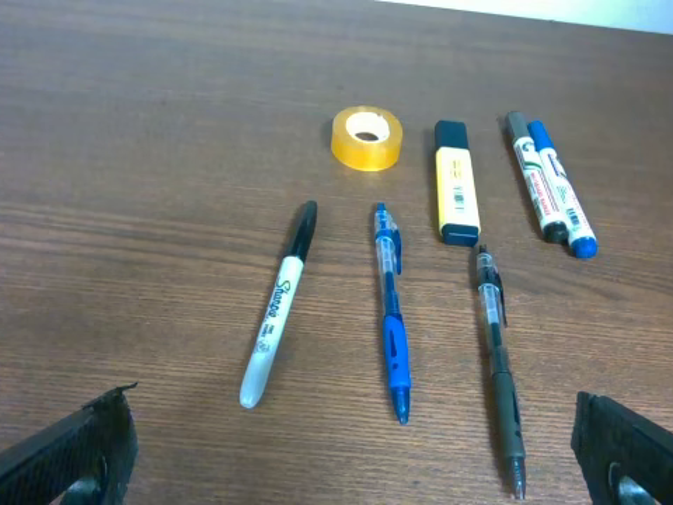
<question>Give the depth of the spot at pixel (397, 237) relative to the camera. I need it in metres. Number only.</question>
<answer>0.287</answer>
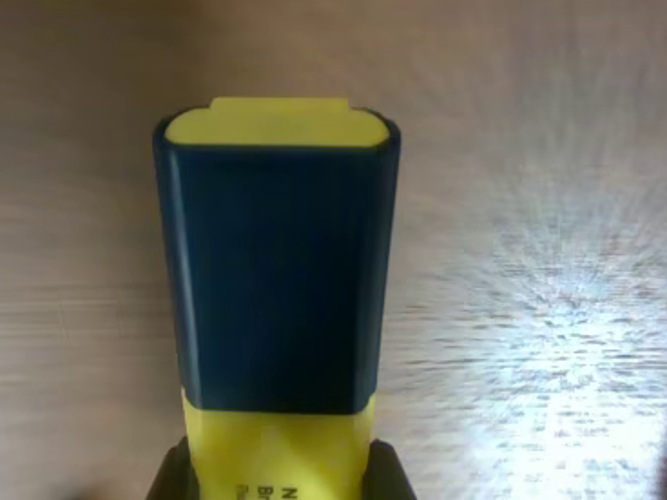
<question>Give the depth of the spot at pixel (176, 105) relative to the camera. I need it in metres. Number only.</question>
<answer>0.107</answer>
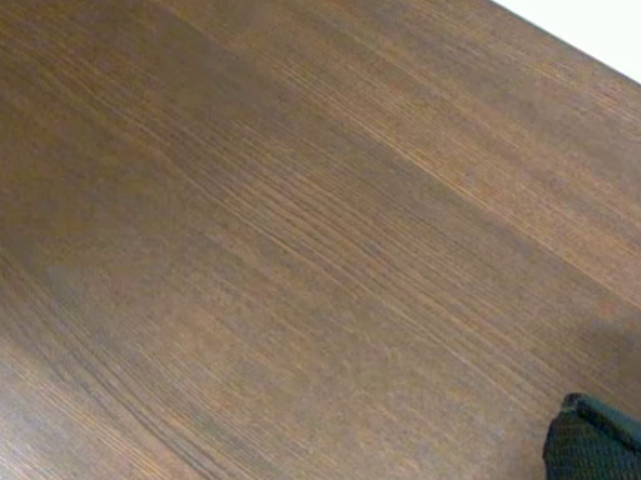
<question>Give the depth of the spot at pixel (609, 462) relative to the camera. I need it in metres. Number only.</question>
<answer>0.083</answer>
